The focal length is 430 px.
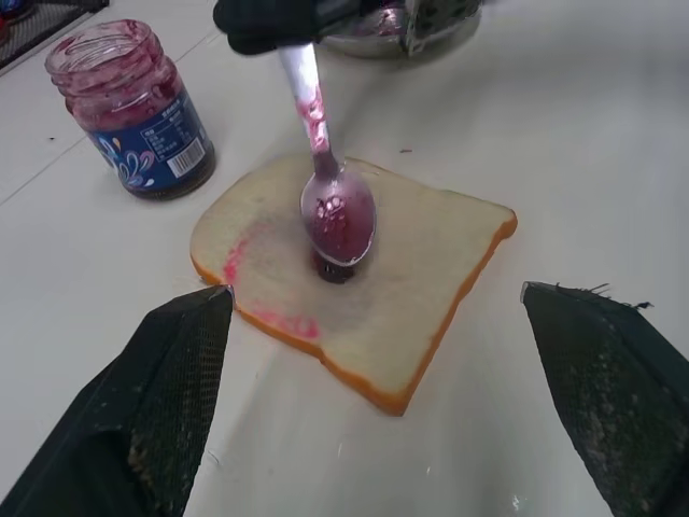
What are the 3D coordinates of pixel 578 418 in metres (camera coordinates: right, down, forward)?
(0.045, 0.029, 0.079)

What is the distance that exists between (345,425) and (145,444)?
0.106 metres

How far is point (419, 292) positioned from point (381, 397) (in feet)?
0.150

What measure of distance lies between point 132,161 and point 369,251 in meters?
0.133

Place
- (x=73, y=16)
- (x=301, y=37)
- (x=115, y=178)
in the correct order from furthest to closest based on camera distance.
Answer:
(x=73, y=16)
(x=115, y=178)
(x=301, y=37)

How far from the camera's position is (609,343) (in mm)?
71

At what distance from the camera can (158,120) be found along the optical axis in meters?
0.209

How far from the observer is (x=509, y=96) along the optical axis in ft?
0.833

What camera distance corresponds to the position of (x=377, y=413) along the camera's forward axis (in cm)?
15.7

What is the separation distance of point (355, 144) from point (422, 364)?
5.61 inches

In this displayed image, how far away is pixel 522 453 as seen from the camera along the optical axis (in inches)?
5.55

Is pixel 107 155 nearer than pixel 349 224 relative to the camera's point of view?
No

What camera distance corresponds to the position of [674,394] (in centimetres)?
5.8

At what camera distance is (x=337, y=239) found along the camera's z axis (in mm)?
160

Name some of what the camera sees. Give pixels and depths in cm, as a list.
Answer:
- spoon (327, 184): 15.7 cm

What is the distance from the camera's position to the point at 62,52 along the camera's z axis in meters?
0.201

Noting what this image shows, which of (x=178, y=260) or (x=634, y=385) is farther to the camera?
(x=178, y=260)

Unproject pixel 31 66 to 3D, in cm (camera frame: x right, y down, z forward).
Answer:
(-28.4, -18.1, 38.3)
